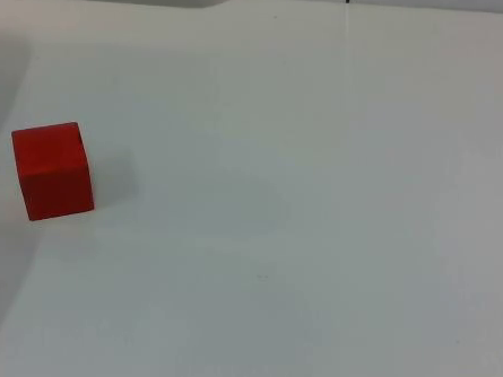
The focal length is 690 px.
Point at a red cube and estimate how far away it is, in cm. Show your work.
Position in the image: (52, 169)
Endpoints: (46, 126), (60, 215)
Apparent size = √((60 - 46)² + (215 - 126)²) = 90 px
True size ≈ 6.7 cm
Depth = focal length × true size / apparent size = 690 × 6.7 / 90 = 51.4 cm
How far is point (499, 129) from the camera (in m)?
0.593
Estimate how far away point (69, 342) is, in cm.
44.8
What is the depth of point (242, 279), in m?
0.483
